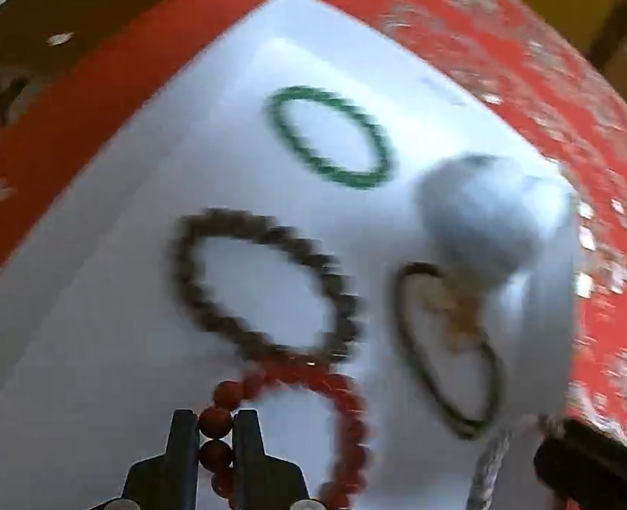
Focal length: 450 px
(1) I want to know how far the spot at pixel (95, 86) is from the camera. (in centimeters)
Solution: 18.8 cm
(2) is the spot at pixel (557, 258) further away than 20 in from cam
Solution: No
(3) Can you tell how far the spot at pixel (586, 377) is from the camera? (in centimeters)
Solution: 23.8 cm
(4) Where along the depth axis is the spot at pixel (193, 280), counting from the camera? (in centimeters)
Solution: 15.5 cm
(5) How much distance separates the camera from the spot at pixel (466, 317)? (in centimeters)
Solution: 20.0 cm
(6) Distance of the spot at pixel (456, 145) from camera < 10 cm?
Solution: No
